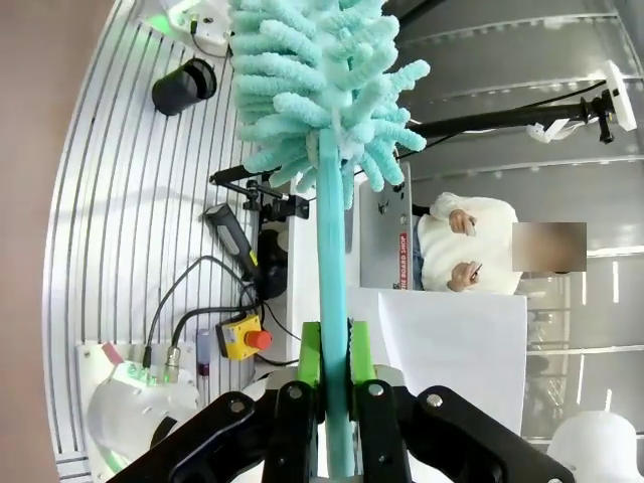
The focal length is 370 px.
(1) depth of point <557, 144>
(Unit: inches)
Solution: ~78.3 in
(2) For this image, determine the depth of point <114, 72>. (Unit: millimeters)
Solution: ~521 mm
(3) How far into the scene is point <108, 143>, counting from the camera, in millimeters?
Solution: ~524 mm
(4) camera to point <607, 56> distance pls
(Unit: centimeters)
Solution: ~176.9 cm
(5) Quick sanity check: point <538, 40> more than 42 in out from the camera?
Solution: Yes
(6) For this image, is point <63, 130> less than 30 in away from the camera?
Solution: Yes
